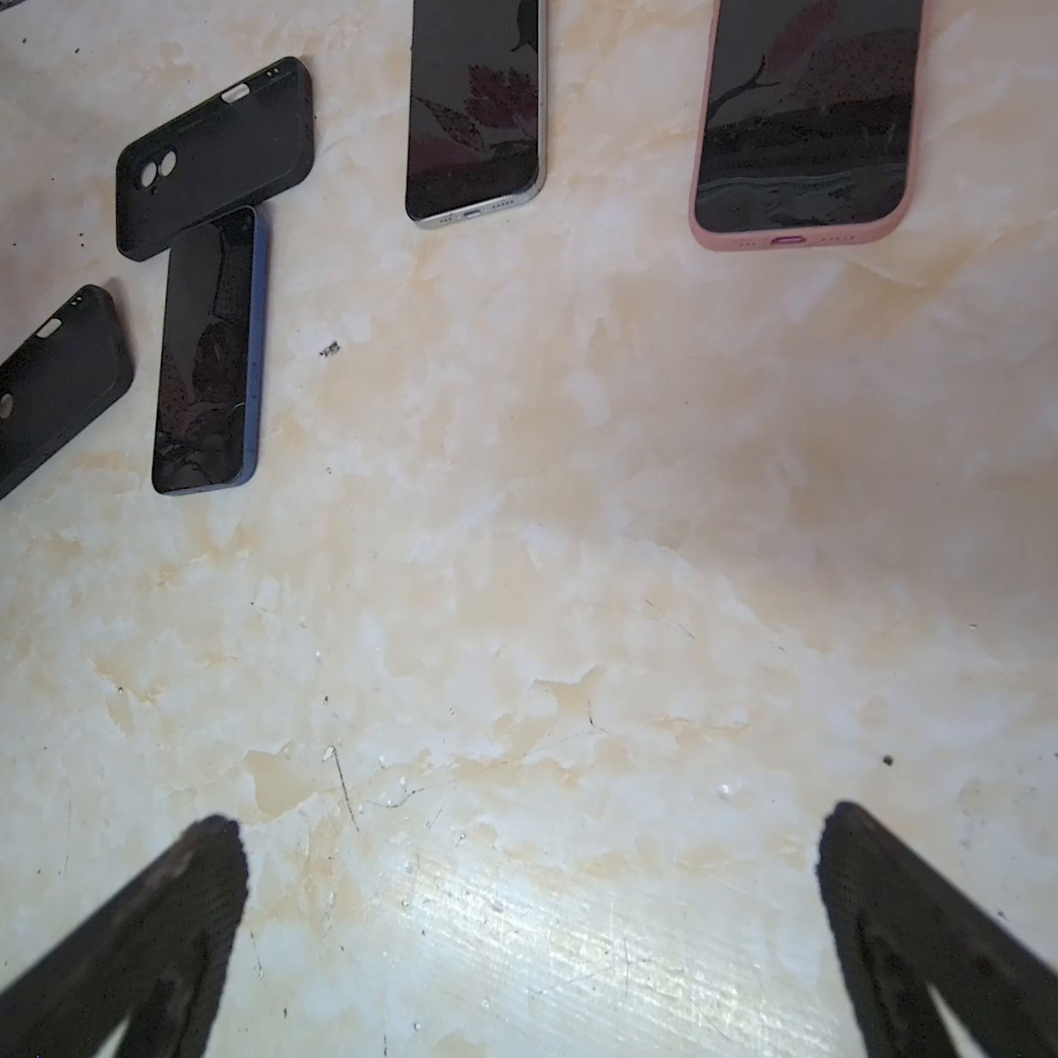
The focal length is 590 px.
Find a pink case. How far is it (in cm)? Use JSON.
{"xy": [831, 233], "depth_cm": 20.8}
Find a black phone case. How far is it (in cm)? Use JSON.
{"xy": [244, 156], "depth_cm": 34.4}
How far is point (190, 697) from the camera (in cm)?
29.6
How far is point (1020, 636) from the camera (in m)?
0.173
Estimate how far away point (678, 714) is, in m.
0.206
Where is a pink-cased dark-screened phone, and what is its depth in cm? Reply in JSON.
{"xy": [814, 68], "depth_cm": 21.9}
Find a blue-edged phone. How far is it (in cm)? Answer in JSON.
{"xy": [220, 255], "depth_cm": 33.0}
